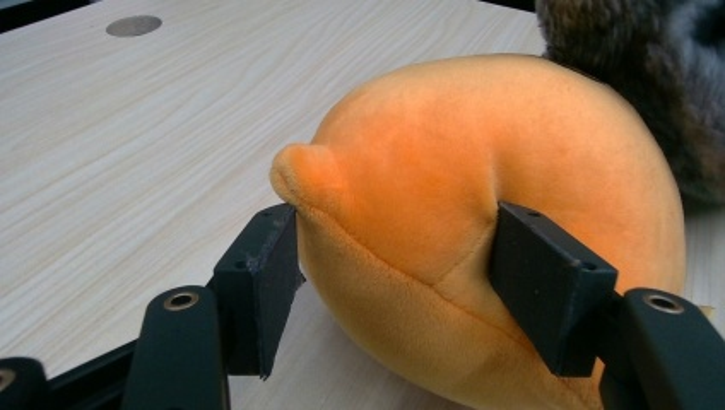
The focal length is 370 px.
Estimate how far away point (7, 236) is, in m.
0.188
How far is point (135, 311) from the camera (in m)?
0.162
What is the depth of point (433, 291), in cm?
9.4
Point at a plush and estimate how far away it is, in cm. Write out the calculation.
Location: (479, 171)
Edges: (383, 363), (581, 75)
Size in pixels = √((581 - 383)² + (363 - 75)²) = 349 px
True size ≈ 9.7 cm
Depth = focal length · true size / size in pixels = 370 · 9.7 / 349 = 10.3 cm
